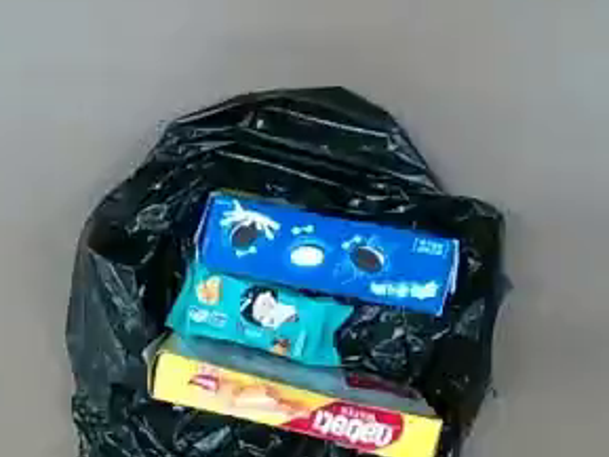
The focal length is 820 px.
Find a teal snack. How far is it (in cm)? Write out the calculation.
Location: (249, 312)
Endpoints: (179, 295), (333, 338)
Span in pixels = √((333 − 179)² + (338 − 295)²) = 160 px
True span ≈ 11.8 cm
Depth = focal length × true span ÷ span in pixels = 820 × 11.8 ÷ 160 = 60.5 cm
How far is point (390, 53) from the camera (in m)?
0.600
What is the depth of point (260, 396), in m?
0.548
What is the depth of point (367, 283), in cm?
57.0
